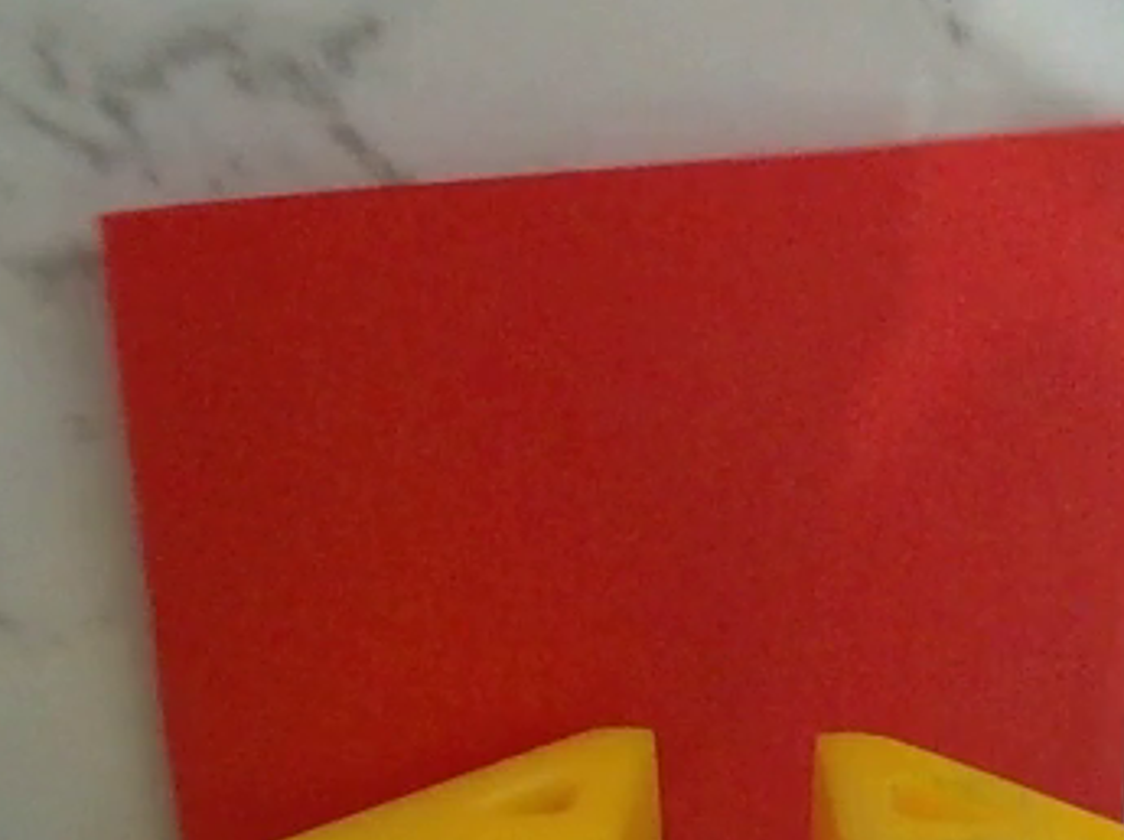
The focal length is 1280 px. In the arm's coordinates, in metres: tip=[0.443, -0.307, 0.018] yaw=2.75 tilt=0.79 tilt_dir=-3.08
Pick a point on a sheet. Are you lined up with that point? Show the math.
Sheet: pixel (633, 441)
Where the gripper would land if lowered vertically: (703, 779)
Offset right in the image ≈ -0.007 m
Offset up in the image ≈ 0.027 m
Image right, in the arm's axes = (cos(yaw), sin(yaw)) = (cos(2.75), sin(2.75)) = (-0.924, 0.382)
Image up, in the arm's axes = (-sin(yaw), cos(yaw)) = (-0.382, -0.924)
Move = offset right × image right + offset up × image up = -0.007 × (-0.924, 0.382) + 0.027 × (-0.382, -0.924) = (-0.004, -0.028) m
Target = tip + move = (0.443, -0.307) + (-0.004, -0.028) = (0.439, -0.335) m
Distance to move = √((-0.004)² + (-0.028)²) = 0.028 m
Lined up (within 0.02 m)? 0.028 ≥ 0.02, so no
